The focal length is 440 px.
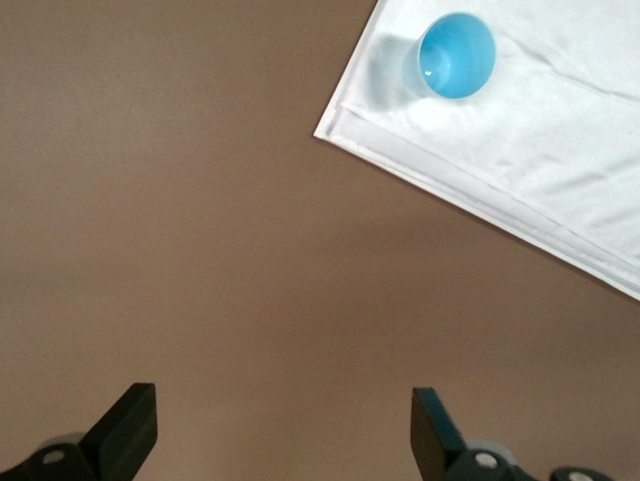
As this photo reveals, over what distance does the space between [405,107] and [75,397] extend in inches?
21.24

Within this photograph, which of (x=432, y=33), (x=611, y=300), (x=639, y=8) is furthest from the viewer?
(x=611, y=300)

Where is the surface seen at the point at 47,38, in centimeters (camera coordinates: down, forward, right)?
(-20.9, 44.2, -28.2)

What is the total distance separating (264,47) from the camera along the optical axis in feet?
1.529

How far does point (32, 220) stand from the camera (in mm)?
485

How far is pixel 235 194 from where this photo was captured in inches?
19.74

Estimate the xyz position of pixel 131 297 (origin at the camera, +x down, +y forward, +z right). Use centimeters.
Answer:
(6.8, 51.8, -22.7)

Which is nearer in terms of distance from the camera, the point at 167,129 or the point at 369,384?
the point at 167,129

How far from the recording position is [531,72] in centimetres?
49.9

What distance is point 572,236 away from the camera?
55.2 centimetres

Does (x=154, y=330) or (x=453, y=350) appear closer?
(x=154, y=330)

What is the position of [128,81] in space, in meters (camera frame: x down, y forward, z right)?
(-0.170, 0.460, -0.205)

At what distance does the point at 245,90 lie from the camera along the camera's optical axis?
47.5 cm

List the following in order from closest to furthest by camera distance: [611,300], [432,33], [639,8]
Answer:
[432,33]
[639,8]
[611,300]

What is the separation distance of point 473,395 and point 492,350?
0.231 ft

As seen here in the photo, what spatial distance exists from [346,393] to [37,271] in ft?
1.347

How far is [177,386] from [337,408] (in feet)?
0.695

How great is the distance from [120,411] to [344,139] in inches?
16.07

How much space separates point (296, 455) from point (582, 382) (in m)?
0.413

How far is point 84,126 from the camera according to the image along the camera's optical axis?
0.467 metres

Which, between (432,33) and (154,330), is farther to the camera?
(154,330)

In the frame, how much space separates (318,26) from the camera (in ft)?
1.530

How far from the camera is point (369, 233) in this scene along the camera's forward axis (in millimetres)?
528
